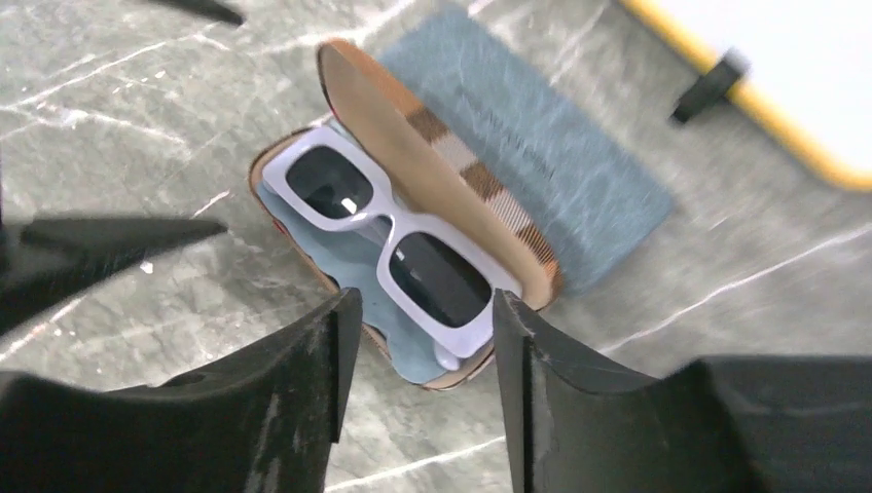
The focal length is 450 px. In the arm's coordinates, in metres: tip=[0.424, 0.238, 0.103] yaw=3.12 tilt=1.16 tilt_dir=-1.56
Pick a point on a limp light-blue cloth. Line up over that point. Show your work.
Limp light-blue cloth: at (343, 254)
Spot straight below the gripper: (440, 319)
Offset right in the image ≈ -0.048 m
Offset up in the image ≈ 0.033 m
Image right, in the arm's axes = (cos(yaw), sin(yaw)) = (cos(3.12), sin(3.12)) = (-1.000, 0.022)
Image up, in the arm's axes = (-sin(yaw), cos(yaw)) = (-0.022, -1.000)
Move = offset right * image right + offset up * image up = -0.048 * (-1.000, 0.022) + 0.033 * (-0.022, -1.000) = (0.047, -0.034) m
New position = tip + move = (0.424, 0.238) + (0.047, -0.034) = (0.471, 0.204) m
Length of the move = sqrt(0.047^2 + (-0.034)^2) = 0.058 m
Lined up before moving (within 0.02 m)? 0.058 >= 0.02, so no
